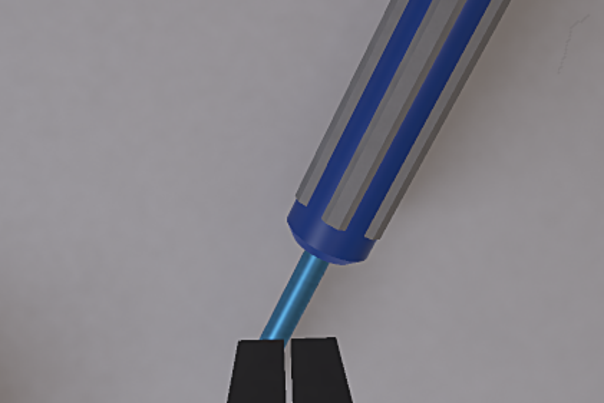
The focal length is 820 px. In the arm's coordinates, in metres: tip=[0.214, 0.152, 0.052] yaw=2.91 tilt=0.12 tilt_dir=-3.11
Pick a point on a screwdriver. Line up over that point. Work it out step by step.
Screwdriver: pixel (398, 101)
Spot straight below the gripper: (245, 193)
Offset right in the picture ≈ 0.031 m
Offset up in the picture ≈ 0.029 m
Picture right, in the arm's axes = (cos(yaw), sin(yaw)) = (cos(2.91), sin(2.91)) = (-0.973, 0.230)
Picture up, in the arm's axes = (-sin(yaw), cos(yaw)) = (-0.230, -0.973)
Move = offset right × picture right + offset up × picture up = 0.031 × (-0.973, 0.230) + 0.029 × (-0.230, -0.973) = (-0.037, -0.021) m
Target = tip + move = (0.214, 0.152) + (-0.037, -0.021) = (0.177, 0.131) m
Length of the move = √((-0.037)² + (-0.021)²) = 0.043 m
Already lined up (within 0.02 m)? 0.043 ≥ 0.02, so no
